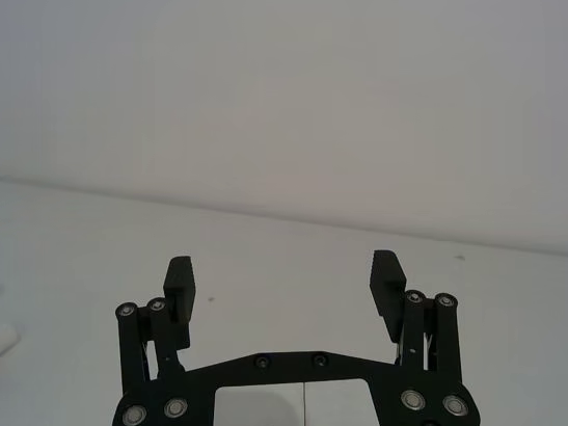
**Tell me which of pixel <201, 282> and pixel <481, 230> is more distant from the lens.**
pixel <481, 230>

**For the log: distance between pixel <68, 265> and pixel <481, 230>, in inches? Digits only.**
16.6

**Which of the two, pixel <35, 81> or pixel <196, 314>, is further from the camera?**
pixel <35, 81>

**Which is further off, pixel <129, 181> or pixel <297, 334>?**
pixel <129, 181>

